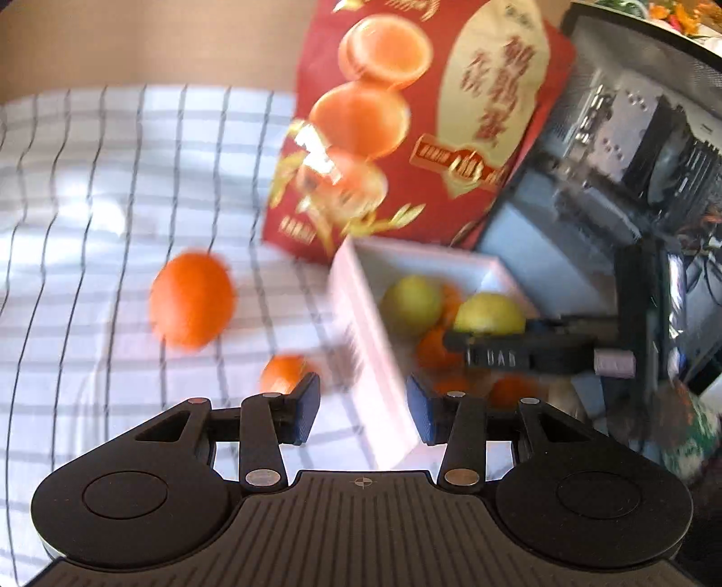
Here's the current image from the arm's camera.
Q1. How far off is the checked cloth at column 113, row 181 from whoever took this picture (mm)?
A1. About 248 mm

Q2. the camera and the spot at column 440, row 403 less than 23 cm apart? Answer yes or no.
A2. Yes

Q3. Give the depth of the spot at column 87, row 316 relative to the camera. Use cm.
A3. About 22.5 cm

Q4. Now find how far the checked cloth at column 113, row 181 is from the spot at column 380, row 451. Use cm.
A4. About 33.8 cm

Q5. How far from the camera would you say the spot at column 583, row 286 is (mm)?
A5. About 305 mm

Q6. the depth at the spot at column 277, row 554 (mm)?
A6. About 40 mm

